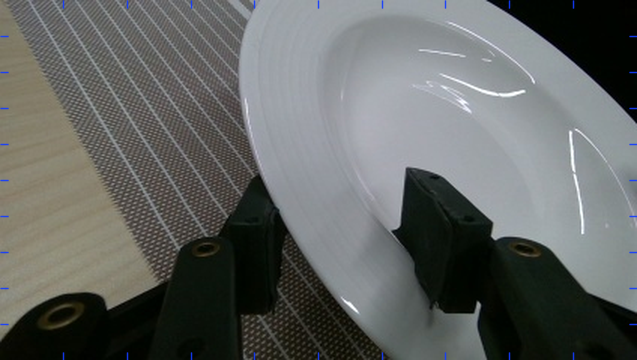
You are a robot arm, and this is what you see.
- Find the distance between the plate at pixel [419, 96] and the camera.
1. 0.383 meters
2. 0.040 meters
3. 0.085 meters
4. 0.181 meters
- 4
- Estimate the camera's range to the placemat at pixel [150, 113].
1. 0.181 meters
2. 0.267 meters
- 1
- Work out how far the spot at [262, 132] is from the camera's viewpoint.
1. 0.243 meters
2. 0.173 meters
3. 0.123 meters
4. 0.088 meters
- 4
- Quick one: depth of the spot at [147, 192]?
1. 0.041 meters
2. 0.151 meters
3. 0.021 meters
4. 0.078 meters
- 2
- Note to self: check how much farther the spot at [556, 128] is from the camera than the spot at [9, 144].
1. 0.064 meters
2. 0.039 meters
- 2
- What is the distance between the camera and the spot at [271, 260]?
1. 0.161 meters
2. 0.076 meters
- 2
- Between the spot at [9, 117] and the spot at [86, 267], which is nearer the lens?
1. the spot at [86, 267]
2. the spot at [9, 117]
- 1
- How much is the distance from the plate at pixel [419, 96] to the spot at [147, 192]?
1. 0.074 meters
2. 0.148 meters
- 2
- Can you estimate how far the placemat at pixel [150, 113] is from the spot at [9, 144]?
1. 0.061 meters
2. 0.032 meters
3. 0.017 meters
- 1
